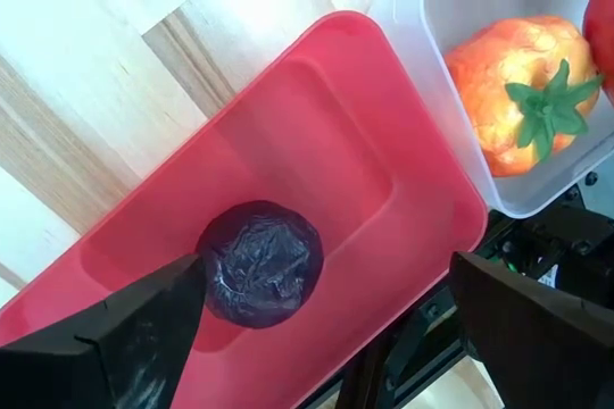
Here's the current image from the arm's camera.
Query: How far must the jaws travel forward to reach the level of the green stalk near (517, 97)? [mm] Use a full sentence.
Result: The remaining forward travel before the fingers are even with the green stalk near (517, 97) is 73 millimetres.
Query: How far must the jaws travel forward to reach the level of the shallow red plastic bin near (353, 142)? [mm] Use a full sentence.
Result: The remaining forward travel before the fingers are even with the shallow red plastic bin near (353, 142) is 118 millimetres.
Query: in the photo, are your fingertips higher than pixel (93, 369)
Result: Yes.
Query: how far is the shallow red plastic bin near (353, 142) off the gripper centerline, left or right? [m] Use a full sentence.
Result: The lateral offset of the shallow red plastic bin near (353, 142) from the gripper fingertips is 0.023 metres right.
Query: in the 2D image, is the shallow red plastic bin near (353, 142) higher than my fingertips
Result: Yes.
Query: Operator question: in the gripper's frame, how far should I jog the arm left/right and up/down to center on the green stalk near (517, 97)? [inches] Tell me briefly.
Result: You'd move 3.5 inches right and 1.7 inches up.
